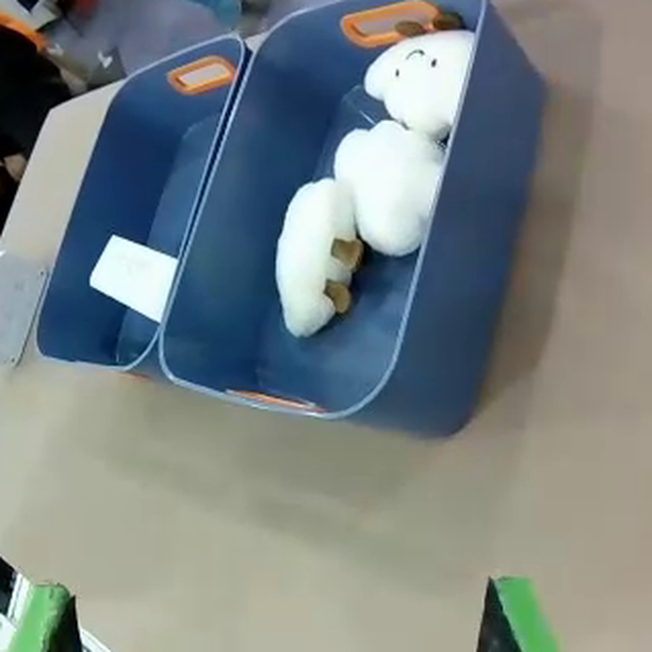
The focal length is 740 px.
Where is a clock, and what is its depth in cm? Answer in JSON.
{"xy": [131, 274], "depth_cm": 55.9}
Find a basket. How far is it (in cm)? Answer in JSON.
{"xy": [86, 217], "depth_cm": 65.4}
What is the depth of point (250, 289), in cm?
52.8
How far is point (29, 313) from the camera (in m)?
0.869
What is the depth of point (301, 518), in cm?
49.4
